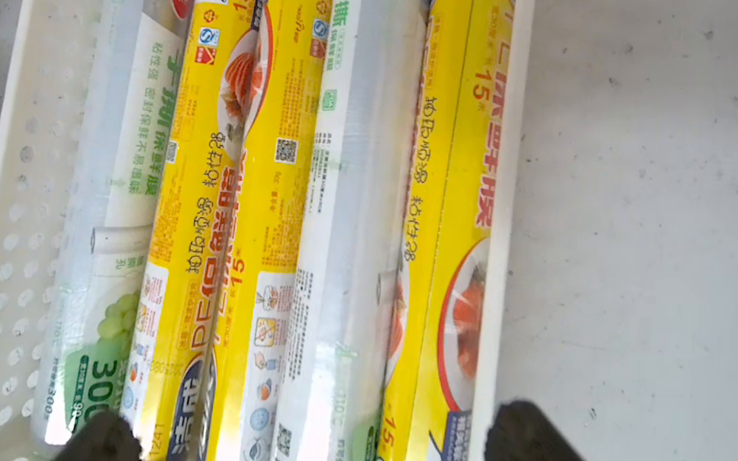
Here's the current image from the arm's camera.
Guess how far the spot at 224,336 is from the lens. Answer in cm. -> 27.9
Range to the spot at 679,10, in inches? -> 10.2
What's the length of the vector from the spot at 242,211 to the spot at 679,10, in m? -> 0.221
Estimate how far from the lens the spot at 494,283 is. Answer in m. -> 0.203
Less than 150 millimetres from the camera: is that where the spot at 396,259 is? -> nope
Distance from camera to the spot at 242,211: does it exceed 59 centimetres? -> nope
